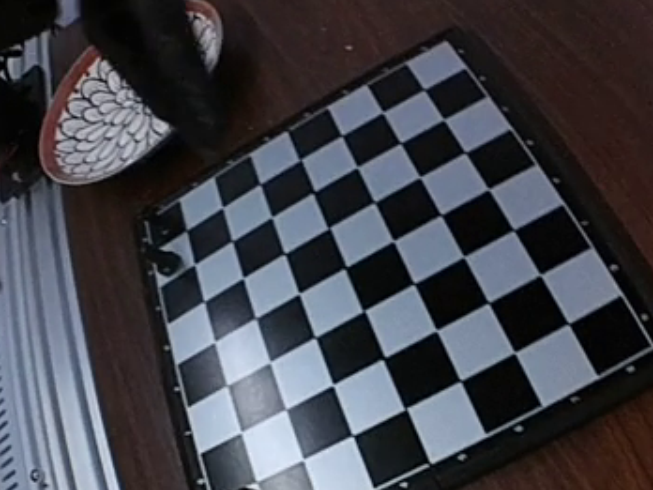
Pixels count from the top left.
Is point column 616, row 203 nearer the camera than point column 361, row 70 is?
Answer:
yes
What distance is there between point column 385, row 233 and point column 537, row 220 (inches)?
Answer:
3.5
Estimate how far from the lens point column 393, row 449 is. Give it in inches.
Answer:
12.4
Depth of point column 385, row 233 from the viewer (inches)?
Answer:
14.7
